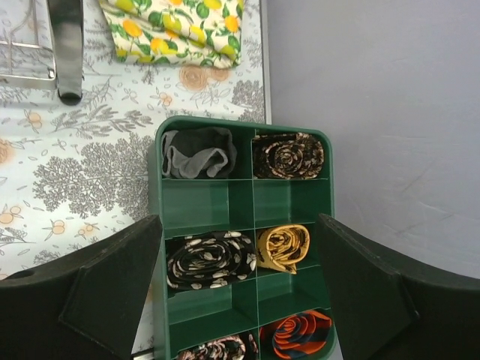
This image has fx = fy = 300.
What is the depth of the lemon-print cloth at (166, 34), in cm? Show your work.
Real span ~ 16.1 cm
Edge pixels: (112, 34), (240, 34)
Apparent span = 240 - 112 = 128 px
Distance from the camera = focal length * real span / apparent span = 300 * 16.1 / 128 = 37.7 cm
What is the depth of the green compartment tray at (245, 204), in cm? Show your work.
Real span ~ 24.5 cm
Edge pixels: (238, 122), (245, 330)
Apparent span = sqrt((245 - 238)**2 + (330 - 122)**2) = 208 px
Distance from the camera = focal length * real span / apparent span = 300 * 24.5 / 208 = 35.3 cm
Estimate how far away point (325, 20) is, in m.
0.39
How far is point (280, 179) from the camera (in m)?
0.38
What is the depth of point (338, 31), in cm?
37.5
